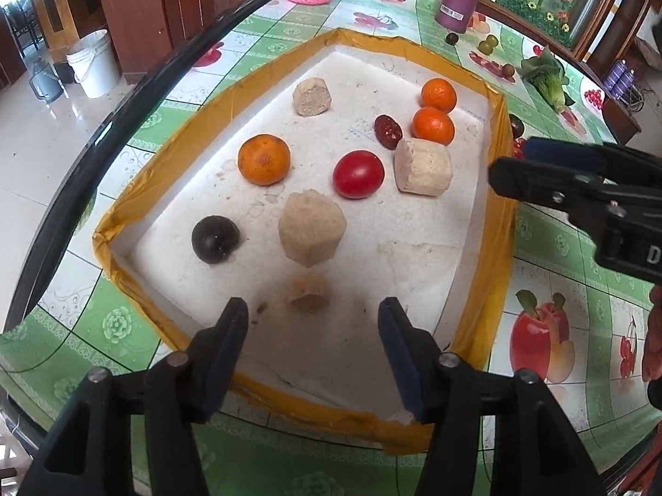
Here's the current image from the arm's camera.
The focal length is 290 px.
closer to viewer the red date near (387,132) vs the red tomato near (358,175) - The red tomato.
the dark plum near (214,239) depth from viewpoint - 6 inches.
est. distance the red tomato near (358,175) to the dark plum near (214,239) - 3 inches.
